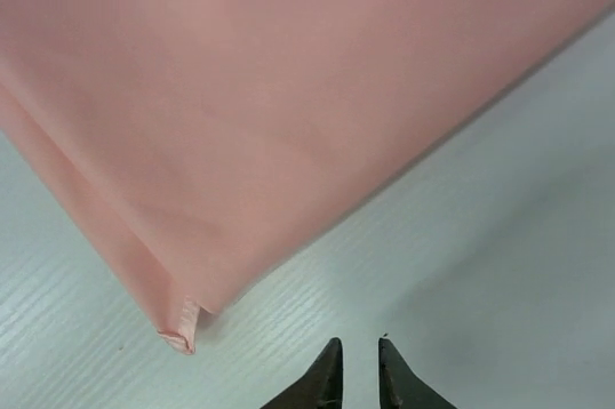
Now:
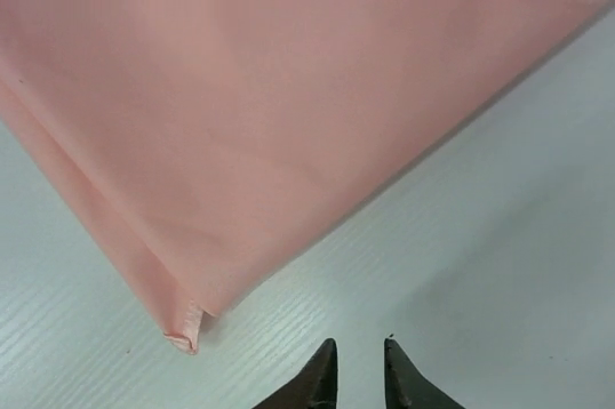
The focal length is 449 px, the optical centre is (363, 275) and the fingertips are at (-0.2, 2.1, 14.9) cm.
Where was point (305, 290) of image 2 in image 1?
[313, 286]
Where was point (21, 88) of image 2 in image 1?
out of view
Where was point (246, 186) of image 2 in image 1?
[246, 170]
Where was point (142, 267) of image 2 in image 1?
[132, 259]
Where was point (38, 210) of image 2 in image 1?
[17, 195]
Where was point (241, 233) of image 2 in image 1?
[242, 222]
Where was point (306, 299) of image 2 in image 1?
[315, 295]
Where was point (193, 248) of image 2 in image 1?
[189, 238]
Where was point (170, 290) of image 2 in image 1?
[164, 285]
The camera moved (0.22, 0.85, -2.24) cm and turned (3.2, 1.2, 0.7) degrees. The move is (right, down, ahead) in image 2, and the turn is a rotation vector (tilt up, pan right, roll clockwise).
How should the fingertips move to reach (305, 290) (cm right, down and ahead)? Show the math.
In image 1: (313, 286)
Lens distortion: small
With the camera's turn undone = (313, 286) rotated by (-3.2, -1.2, -0.7) degrees = (304, 312)
Disparity in y = 312 - 290 = 22 px
Pixels from centre = 312 - 275 = 37 px
Depth = (focal length * move down - pixels from centre * move ahead) / disparity = (449 * 0.85 - 37 * (-2.24)) / 22 = (381.65 - (-82.88)) / 22 = 464.53 / 22 = 21.1 cm
Right of the camera = (x - centre x) * depth / focal length = (305 - 363) * 21.1 / 449 = -2.7 cm
Down from the camera = (y - centre y) * depth / focal length = (290 - 275) * 21.1 / 449 = 0.7 cm
From the fingertips = (right, down, depth) - fingertips = (-2.7, 0.7, 21.1) - (-0.2, 2.1, 14.9) = (-2.5, -1.4, 6.2) cm
Between the fingers? no
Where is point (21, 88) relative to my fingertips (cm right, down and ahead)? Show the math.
In image 1: out of view, so can't triangulate
Depth by eye ~ 19.2 cm
Right of the camera ~ -14.9 cm
Down from the camera ~ -8.1 cm
From the fingertips = (right, down, depth) - fingertips = (-14.9, -8.1, 19.2) - (-0.2, 2.1, 14.9) = (-14.7, -10.2, 4.3) cm
Between the fingers? no
